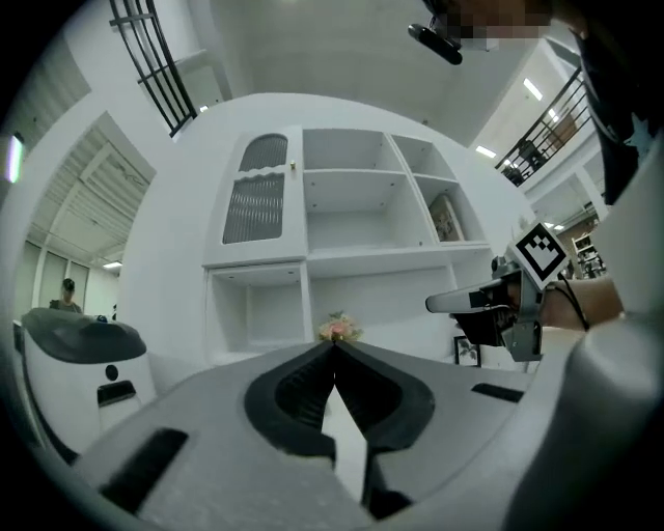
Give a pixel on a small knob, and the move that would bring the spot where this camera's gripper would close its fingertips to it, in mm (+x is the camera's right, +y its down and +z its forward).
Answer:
[293,166], offset (-137, -381, 353)

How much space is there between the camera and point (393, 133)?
61.5 centimetres

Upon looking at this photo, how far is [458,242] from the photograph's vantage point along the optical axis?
0.45m

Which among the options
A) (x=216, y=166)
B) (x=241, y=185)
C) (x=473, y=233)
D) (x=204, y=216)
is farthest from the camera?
(x=216, y=166)

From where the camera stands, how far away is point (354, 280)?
642 millimetres

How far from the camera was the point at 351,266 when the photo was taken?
1.632 feet

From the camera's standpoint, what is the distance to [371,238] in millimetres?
700

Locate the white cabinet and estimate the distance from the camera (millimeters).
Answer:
[353,224], 716 millimeters

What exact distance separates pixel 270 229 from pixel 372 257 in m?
0.30

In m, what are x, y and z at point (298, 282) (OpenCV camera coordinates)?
(-0.129, 0.069, 0.594)

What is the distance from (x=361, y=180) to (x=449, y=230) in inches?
17.43

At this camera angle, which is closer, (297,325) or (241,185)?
(241,185)

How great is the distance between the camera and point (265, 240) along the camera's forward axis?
393mm

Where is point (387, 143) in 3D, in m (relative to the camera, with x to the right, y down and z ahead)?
(0.260, -0.569, 0.603)

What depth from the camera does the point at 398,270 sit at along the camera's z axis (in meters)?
0.64

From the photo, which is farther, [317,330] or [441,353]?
[441,353]

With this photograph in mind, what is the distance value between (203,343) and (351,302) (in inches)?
20.13

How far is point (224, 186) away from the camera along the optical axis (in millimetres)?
445

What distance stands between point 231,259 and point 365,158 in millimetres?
820
